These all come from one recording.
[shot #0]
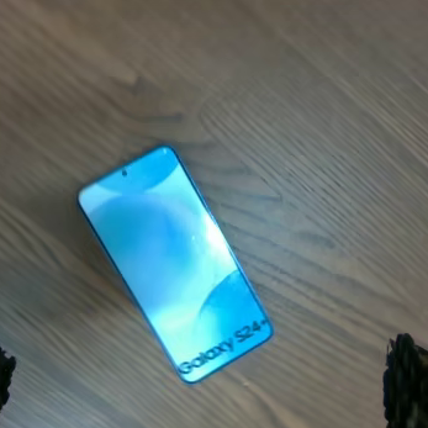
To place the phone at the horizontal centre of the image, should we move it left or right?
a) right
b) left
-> a
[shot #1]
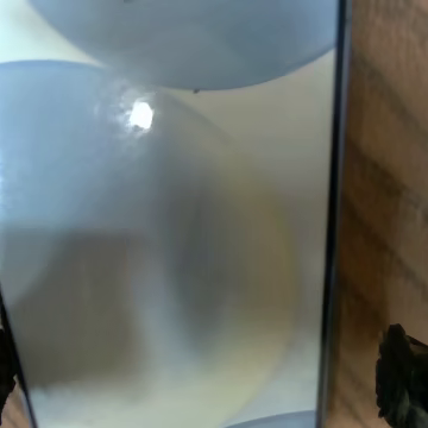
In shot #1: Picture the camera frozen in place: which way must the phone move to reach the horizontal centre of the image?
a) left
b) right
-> b
